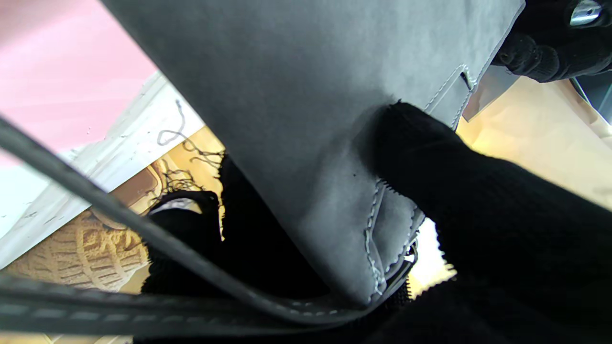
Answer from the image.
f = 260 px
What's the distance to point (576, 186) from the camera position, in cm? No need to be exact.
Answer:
Looks like 78 cm.
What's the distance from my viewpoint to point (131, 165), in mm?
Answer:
417 mm.
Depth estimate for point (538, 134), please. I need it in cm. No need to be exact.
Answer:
It's 76 cm away.
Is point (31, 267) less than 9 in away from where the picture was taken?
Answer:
No
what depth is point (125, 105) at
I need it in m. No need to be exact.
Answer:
Maybe 0.25 m.
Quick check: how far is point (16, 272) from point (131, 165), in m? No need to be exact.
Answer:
About 0.25 m apart.
